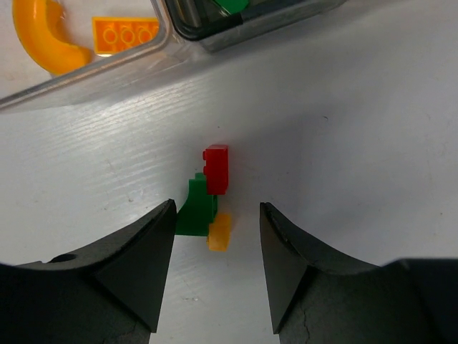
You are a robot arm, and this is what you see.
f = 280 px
Zoomed in at the top of this image and scrolling down, which of the orange lego at (115, 35) or the small red plastic brick at (215, 154) comes into view first? the orange lego
If I want to set a napkin beside the small red plastic brick at (215, 154) on the side away from the orange lego at (115, 35), which side of the small red plastic brick at (215, 154) is that in the image, right or left? right
Interpolating halfway from the orange lego at (115, 35) toward the small red plastic brick at (215, 154), is the new point to the right or left of where you started? right
Which of the small red plastic brick at (215, 154) or the orange lego at (115, 35) sits with a smaller gap to the image's upper border? the orange lego
